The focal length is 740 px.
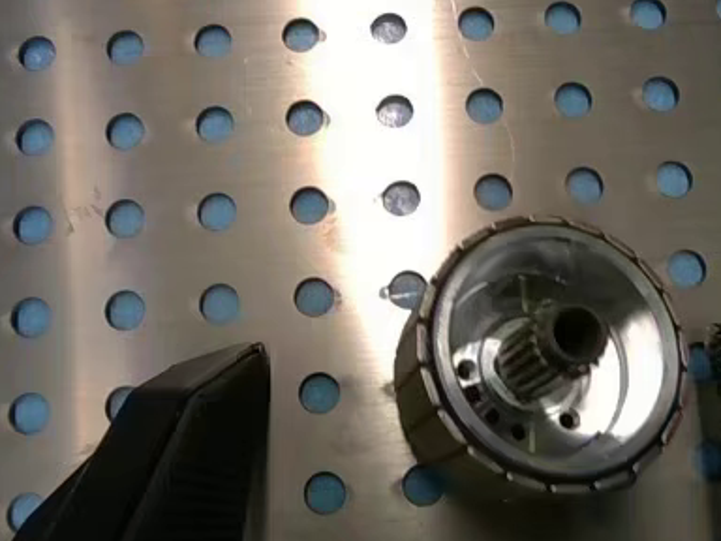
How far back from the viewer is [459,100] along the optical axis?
122 millimetres

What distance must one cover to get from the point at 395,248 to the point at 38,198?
0.189 ft

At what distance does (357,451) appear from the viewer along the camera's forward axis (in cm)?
10.8

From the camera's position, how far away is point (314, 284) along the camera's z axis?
116mm

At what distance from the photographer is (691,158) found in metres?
0.12

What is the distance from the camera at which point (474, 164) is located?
11.9cm

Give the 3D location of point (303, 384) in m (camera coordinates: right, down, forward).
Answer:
(-0.008, 0.017, 0.112)

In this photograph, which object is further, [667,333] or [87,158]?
[87,158]

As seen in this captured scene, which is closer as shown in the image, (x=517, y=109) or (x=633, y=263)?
(x=633, y=263)

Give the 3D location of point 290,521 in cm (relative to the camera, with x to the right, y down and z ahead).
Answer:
(-1.0, 3.5, 10.6)

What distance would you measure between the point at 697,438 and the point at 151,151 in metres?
0.10

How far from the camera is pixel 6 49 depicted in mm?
129

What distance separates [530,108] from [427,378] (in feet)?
0.18

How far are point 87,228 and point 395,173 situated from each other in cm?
4.9

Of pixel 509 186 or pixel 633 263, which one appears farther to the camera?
pixel 509 186

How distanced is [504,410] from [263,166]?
0.183ft

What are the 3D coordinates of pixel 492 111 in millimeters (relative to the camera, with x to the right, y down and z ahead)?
(22, -26, 121)

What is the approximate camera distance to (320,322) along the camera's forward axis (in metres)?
0.11

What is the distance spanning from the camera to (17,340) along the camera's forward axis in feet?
0.39

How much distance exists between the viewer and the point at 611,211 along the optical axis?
0.12m
